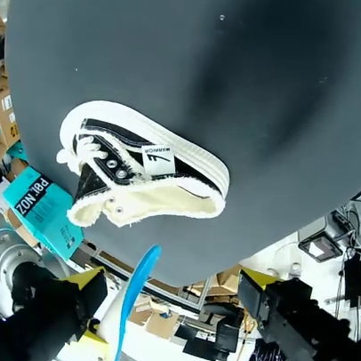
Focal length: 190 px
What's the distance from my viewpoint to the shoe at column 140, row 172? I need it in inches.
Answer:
8 inches
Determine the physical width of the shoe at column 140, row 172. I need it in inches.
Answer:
5 inches
